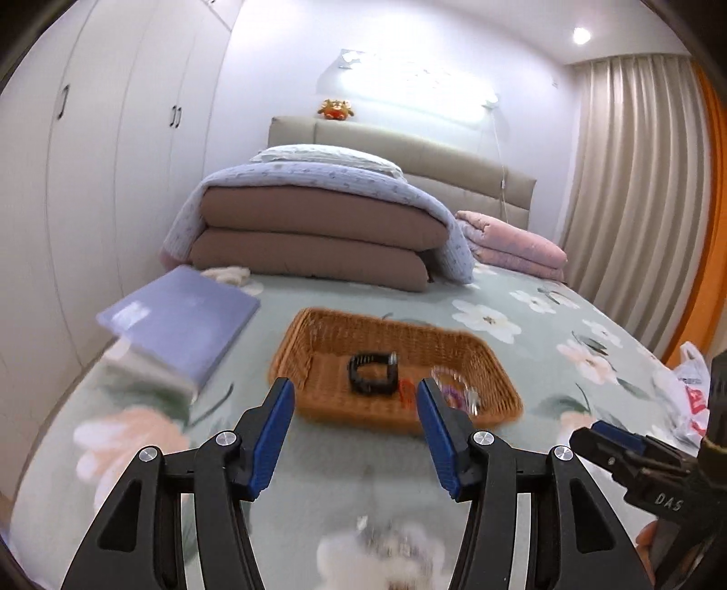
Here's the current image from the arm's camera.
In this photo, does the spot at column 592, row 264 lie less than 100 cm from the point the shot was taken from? nope
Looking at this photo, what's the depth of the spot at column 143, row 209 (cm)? The camera is separated from the spot at column 143, row 209 by 103.0 cm.
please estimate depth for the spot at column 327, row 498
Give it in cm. In camera coordinates, the spot at column 327, row 498 has a depth of 21.5 cm.
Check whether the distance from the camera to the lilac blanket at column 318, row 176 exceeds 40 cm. yep
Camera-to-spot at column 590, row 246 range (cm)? The spot at column 590, row 246 sits 152.3 cm from the camera.
